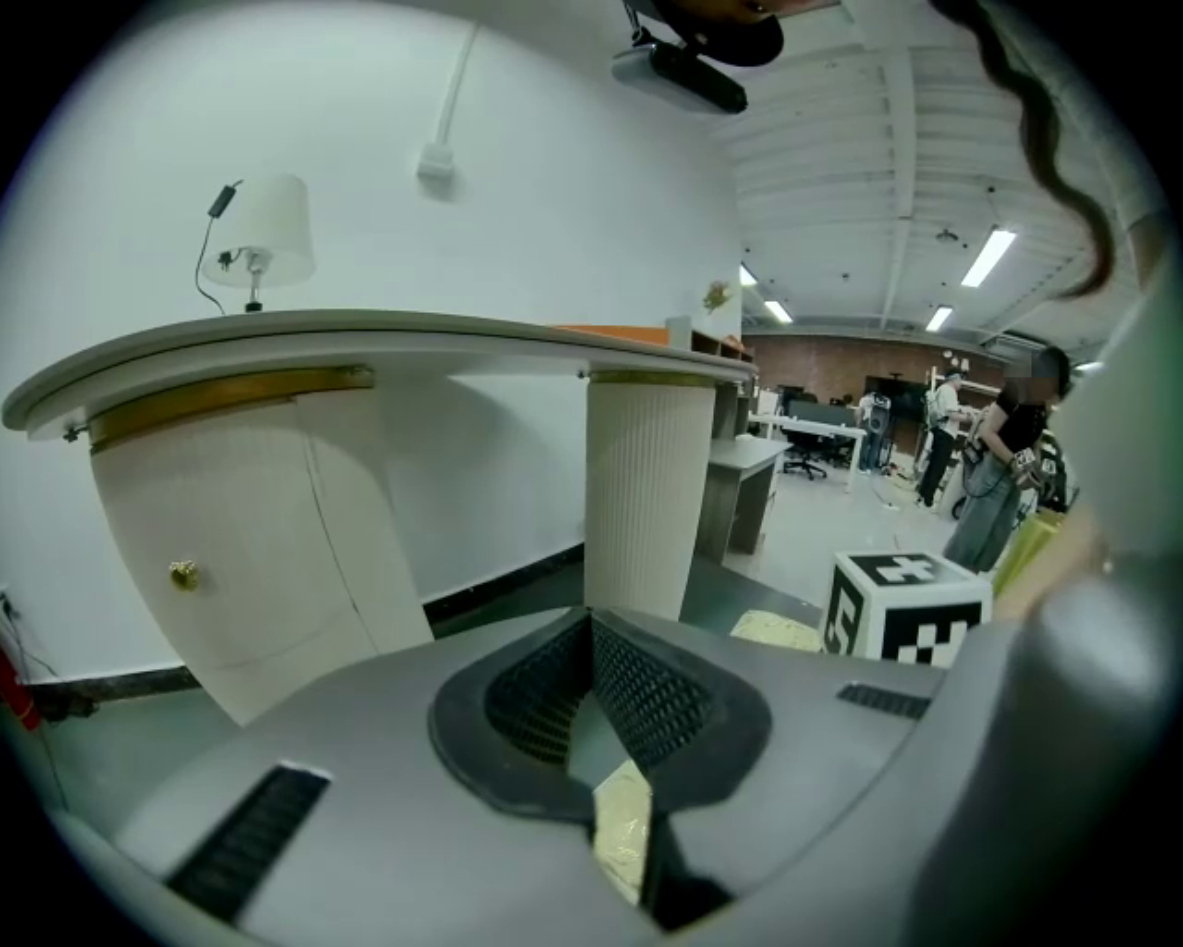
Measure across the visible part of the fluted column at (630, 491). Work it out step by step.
True span ≈ 25.6 cm
Opposite edges: (586, 488), (700, 498)
Apparent span = √((700 − 586)² + (498 − 488)²) = 114 px
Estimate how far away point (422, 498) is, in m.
0.695
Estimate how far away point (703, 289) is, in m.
1.304
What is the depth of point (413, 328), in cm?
18.7
